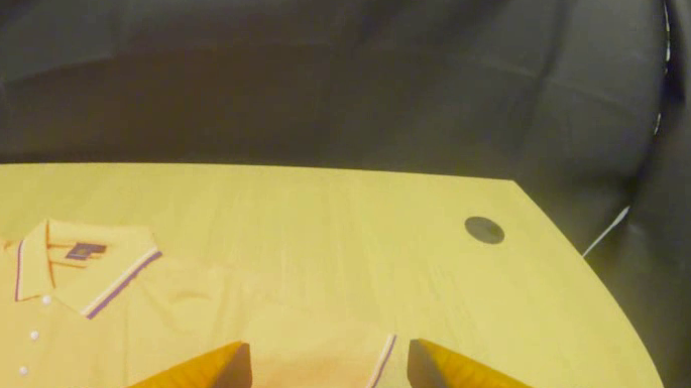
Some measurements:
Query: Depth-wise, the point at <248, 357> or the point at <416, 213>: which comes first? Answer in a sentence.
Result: Of the point at <248, 357> and the point at <416, 213>, the one in front from the camera's view is the point at <248, 357>.
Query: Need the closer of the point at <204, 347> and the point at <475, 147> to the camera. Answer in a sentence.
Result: From the camera's viewpoint, the closer of the point at <204, 347> and the point at <475, 147> is the point at <204, 347>.
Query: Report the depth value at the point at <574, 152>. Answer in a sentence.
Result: The range from the camera to the point at <574, 152> is 0.49 m.
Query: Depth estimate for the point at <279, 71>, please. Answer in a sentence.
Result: The point at <279, 71> lies at roughly 0.39 m from the camera.
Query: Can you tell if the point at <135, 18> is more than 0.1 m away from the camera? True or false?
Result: true
